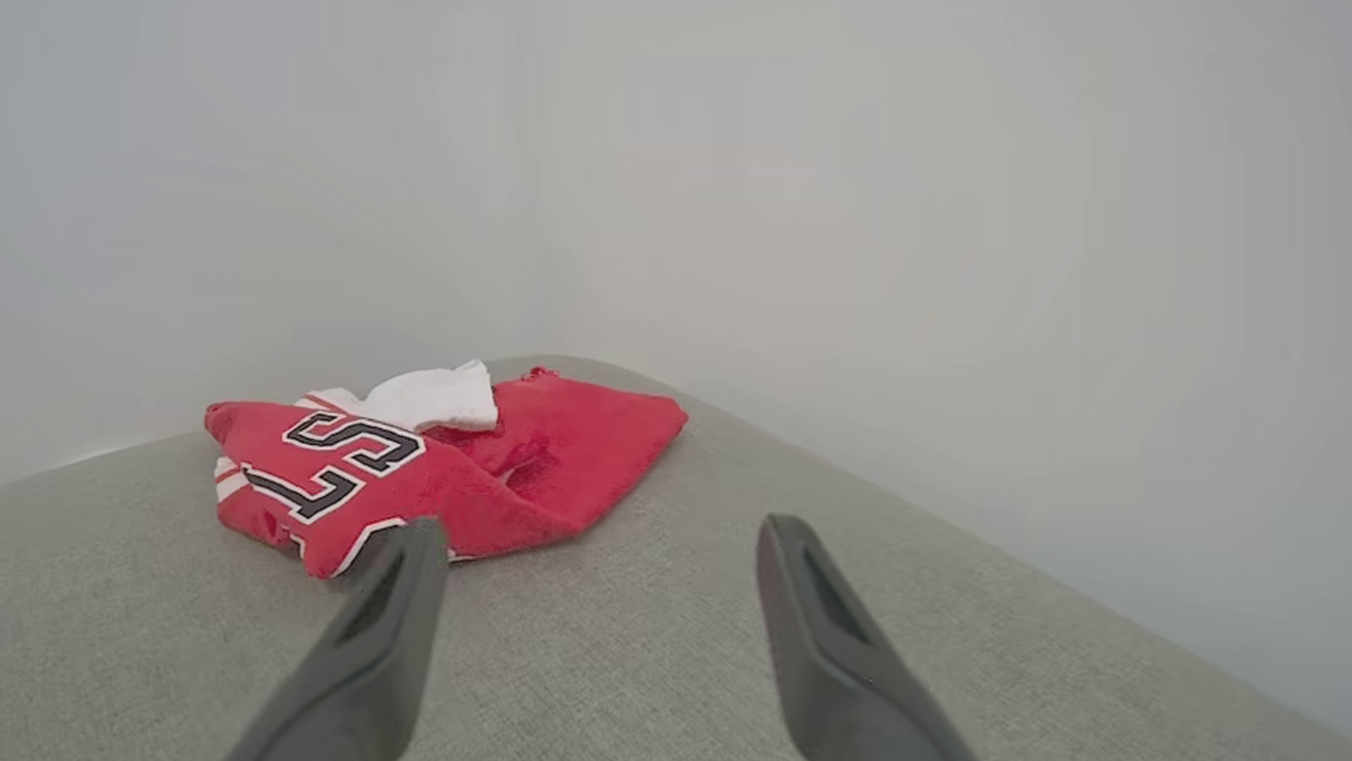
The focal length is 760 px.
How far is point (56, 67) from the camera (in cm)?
68.8
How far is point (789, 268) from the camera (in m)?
0.57
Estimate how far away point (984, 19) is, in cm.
42.6
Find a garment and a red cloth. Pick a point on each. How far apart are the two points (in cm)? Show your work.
Garment: pixel (431, 398), depth ≈ 39.4 cm
Red cloth: pixel (328, 475), depth ≈ 32.1 cm
Offset across the image ≈ 4.4 cm
Depth offset = 39.4 - 32.1 = 7.3 cm
Distance = √(offset across the image² + depth offset²) = √(4.4² + 7.3²) = 8.5 cm
